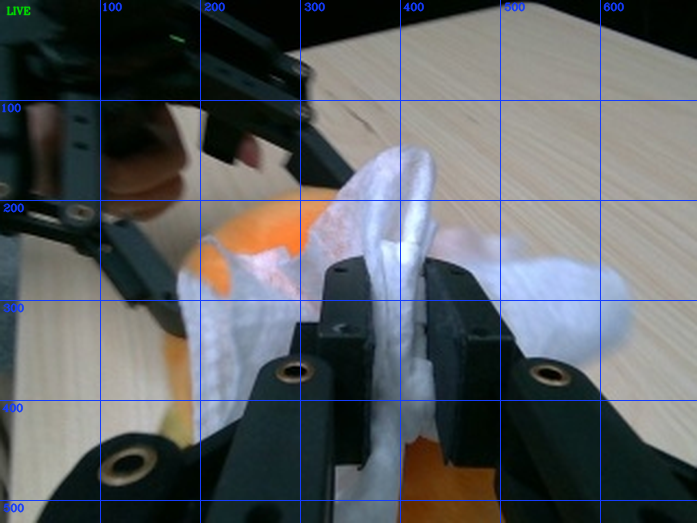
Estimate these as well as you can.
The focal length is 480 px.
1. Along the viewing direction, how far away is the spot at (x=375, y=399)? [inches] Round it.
Looks like 3 inches.
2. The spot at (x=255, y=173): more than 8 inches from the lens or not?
Yes
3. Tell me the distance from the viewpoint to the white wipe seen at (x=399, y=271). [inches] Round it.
I'd say 4 inches.
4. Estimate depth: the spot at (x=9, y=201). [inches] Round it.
Estimated at 5 inches.
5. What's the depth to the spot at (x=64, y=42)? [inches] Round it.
Around 6 inches.
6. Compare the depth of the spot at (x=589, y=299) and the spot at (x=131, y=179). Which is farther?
The spot at (x=131, y=179).
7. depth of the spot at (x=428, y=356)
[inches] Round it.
Approximately 4 inches.
